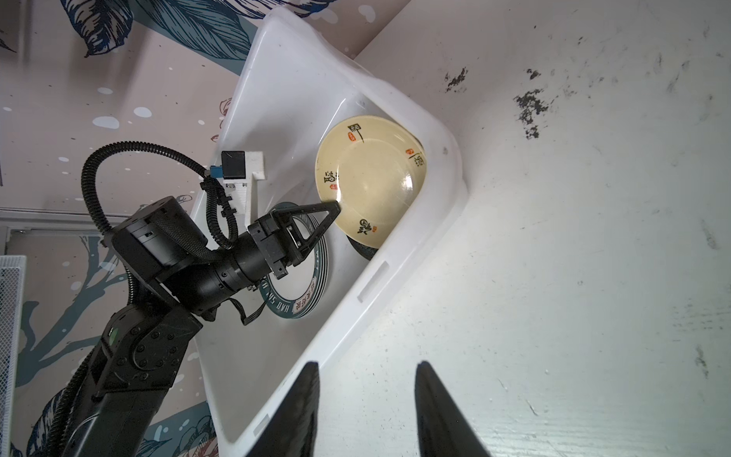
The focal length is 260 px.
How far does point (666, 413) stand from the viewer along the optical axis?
19.9cm

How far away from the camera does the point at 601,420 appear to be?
222mm

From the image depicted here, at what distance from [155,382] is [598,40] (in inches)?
19.92

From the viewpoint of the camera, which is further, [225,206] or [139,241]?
[225,206]

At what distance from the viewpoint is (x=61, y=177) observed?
51.1cm

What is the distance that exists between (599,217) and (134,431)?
1.501 ft

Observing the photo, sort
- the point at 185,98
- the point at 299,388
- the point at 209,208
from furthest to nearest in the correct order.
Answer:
the point at 185,98 → the point at 209,208 → the point at 299,388

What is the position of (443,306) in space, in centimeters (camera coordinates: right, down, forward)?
(9.3, 8.6, 31.0)

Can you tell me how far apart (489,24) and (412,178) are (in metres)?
0.18

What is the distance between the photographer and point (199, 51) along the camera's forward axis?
1.220ft

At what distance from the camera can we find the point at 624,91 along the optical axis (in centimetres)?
21.9

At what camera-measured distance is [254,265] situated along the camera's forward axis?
302 millimetres

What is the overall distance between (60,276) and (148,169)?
31.1 cm

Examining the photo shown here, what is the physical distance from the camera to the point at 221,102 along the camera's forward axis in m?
0.46

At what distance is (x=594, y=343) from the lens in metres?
0.23

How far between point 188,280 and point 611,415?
41.6 cm

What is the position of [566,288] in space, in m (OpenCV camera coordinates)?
(0.185, 0.051, 0.239)

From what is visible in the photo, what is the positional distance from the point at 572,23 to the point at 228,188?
38.7cm

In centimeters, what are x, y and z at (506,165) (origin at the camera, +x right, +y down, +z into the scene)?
(14.8, -6.2, 27.3)

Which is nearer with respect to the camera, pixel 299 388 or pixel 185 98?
pixel 299 388

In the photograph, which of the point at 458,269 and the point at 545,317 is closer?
the point at 545,317

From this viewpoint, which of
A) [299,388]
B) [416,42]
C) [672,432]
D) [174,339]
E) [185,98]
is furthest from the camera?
[185,98]

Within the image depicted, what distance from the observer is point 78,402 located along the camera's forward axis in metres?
0.24
